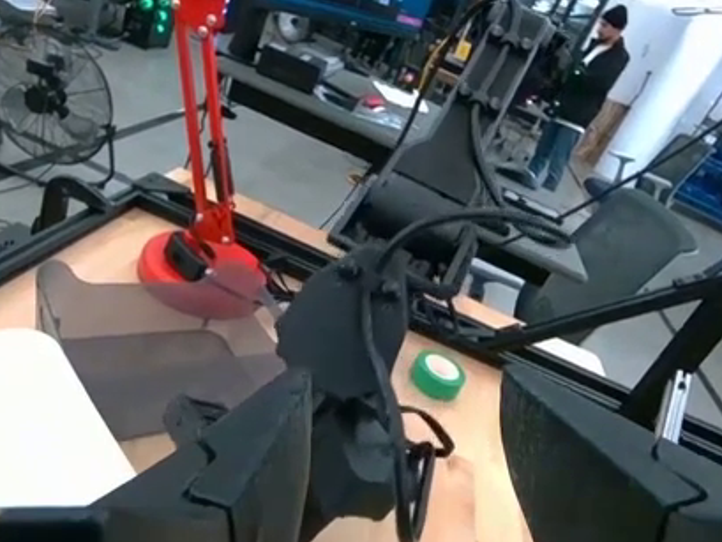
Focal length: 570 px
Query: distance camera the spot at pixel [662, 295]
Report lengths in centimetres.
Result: around 69.6 cm
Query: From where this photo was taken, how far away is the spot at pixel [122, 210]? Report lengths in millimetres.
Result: around 715 mm
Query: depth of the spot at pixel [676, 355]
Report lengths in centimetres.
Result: around 72.1 cm
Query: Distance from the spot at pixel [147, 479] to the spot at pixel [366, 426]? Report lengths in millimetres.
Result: around 258 mm
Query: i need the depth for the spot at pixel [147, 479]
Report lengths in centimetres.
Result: around 6.3 cm
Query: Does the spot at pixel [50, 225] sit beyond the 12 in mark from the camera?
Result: yes
